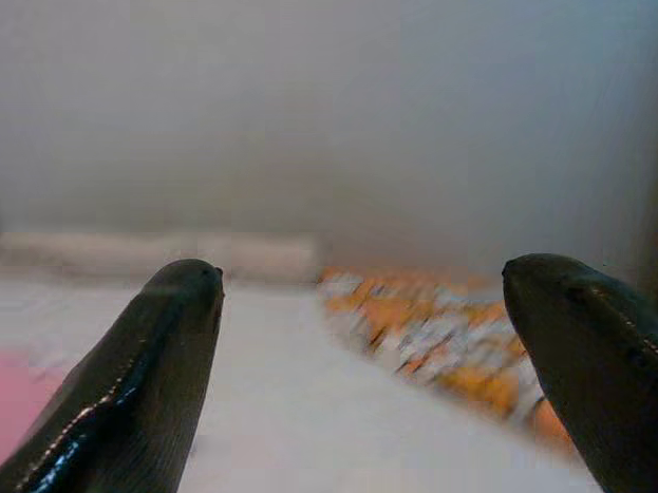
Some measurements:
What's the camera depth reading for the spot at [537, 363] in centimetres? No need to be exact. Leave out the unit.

9

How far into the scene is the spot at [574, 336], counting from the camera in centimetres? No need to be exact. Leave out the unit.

8

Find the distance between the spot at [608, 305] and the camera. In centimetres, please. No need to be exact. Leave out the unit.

7

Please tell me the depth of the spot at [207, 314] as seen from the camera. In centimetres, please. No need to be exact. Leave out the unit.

9

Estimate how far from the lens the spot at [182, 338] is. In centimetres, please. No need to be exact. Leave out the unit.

7

